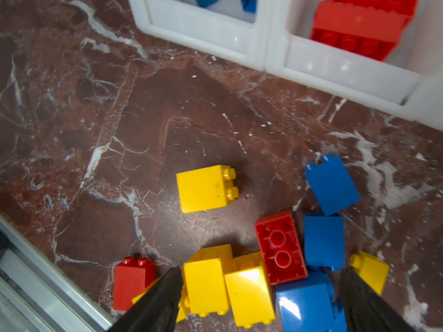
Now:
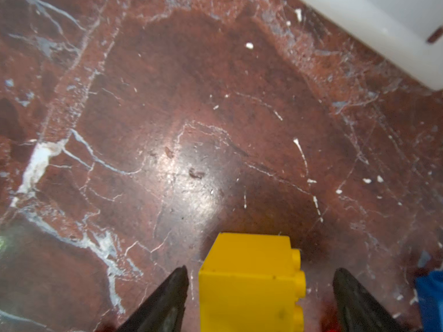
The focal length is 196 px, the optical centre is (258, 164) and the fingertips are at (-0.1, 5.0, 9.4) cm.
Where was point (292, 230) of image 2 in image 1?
[231, 162]
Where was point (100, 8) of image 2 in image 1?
[125, 76]
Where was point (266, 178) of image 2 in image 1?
[212, 137]
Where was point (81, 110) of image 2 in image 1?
[117, 125]
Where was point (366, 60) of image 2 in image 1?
[248, 69]
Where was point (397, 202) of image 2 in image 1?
[281, 133]
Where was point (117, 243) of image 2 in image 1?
[138, 195]
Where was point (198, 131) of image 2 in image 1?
[175, 121]
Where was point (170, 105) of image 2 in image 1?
[160, 112]
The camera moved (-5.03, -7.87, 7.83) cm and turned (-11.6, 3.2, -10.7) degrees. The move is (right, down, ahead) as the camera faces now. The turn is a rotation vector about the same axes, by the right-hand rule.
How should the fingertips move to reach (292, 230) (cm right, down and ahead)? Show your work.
Match in image 1: (231, 162)
Lens distortion: small
With the camera's turn undone = (231, 162) rotated by (11.6, -3.2, 10.7) degrees = (224, 115)
Parallax in y = 115 - 230 = -115 px
Pixels from centre = 115 - 164 = -49 px
Depth = (focal length · move down - pixels from centre · move ahead) / parallax = (196 · (-7.87) - (-49) · 7.83) / (-115) = (-1542.52 - (-383.67)) / (-115) = -1158.85 / (-115) = 10.1 cm
Right of the camera ≈ 1.8 cm
Down from the camera ≈ 3.2 cm
Offset = (right, down, depth) - fingertips = (1.8, 3.2, 10.1) - (-0.1, 5.0, 9.4) = (1.9, -1.8, 0.7) cm
Would closing now pinch that exact spot? maybe
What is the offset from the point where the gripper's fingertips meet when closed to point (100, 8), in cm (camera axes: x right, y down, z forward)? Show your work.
Match in image 1: (125, 76)
Lens distortion: small, but non-square pixels can throw off triangulation
Depth by eye ≈ 9.7 cm
Right of the camera ≈ -7.8 cm
Down from the camera ≈ -7.3 cm
Offset = (right, down, depth) - fingertips = (-7.8, -7.3, 9.7) - (-0.1, 5.0, 9.4) = (-7.7, -12.3, 0.3) cm
Would closing now pinch that exact spot? no
